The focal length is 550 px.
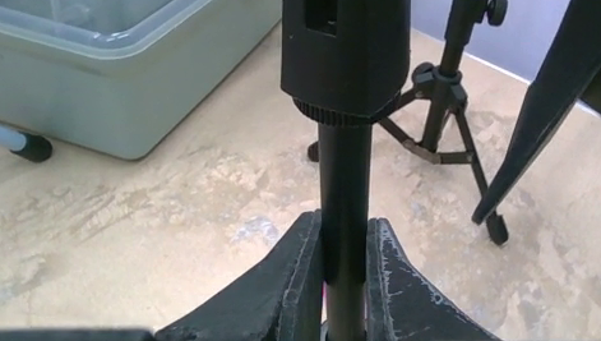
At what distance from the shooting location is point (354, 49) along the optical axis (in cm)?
9.1

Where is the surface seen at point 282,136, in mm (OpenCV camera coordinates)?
(-14, -30, 484)

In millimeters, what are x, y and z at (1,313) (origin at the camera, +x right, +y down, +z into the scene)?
(-173, 83, 352)

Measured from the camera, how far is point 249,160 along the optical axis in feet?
1.502

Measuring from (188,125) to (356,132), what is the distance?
0.392m

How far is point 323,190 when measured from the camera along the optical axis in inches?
4.94

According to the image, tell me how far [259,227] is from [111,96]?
136 millimetres

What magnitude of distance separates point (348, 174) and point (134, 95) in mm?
308

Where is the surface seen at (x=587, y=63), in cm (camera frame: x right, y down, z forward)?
(10.2, -3.8, 18.2)

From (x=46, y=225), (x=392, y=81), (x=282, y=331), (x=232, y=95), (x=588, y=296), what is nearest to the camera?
(x=282, y=331)

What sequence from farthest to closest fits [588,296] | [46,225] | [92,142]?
[92,142]
[46,225]
[588,296]

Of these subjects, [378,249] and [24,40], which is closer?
[378,249]

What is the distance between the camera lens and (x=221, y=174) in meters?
0.445

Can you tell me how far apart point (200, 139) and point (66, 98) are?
108 mm

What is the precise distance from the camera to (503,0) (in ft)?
1.147

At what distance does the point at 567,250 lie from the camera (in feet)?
1.311

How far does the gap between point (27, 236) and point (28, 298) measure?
5.0 cm

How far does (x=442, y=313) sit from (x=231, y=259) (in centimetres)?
31.3

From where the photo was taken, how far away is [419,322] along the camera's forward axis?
7.8 cm

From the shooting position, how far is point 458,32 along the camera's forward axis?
1.209ft

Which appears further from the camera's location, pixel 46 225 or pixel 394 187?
pixel 394 187

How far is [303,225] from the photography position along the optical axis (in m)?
0.134
